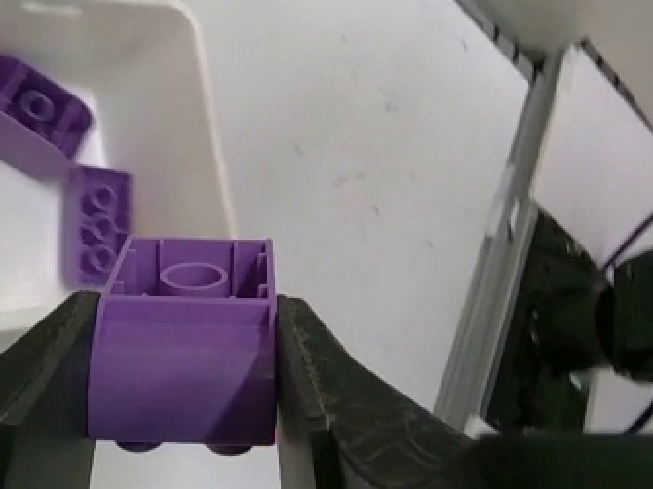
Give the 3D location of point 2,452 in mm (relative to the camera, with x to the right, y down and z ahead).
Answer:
(-34, 22, 77)

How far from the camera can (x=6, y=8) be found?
12.15 inches

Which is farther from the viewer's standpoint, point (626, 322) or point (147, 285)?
point (626, 322)

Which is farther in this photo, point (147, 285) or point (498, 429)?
point (498, 429)

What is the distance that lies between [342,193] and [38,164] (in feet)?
0.743

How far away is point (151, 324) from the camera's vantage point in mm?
134

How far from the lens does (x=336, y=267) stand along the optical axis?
1.689 feet

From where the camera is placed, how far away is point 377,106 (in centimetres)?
57.5

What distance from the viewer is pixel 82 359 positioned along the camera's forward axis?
0.393 ft

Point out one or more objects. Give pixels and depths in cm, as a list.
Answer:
- purple lego (184, 365): 12.8 cm
- white tray (192, 123): 36.4 cm

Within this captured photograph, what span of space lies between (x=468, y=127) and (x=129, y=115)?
32.9cm

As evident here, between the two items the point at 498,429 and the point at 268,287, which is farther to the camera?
the point at 498,429

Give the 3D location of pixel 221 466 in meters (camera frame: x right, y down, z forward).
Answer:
(-0.059, 0.124, 0.426)

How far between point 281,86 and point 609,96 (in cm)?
41.7

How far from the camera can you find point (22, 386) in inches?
3.64

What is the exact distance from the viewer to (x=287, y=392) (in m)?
0.109

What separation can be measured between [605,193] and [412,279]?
28.2cm

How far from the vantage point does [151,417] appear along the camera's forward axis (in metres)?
0.127
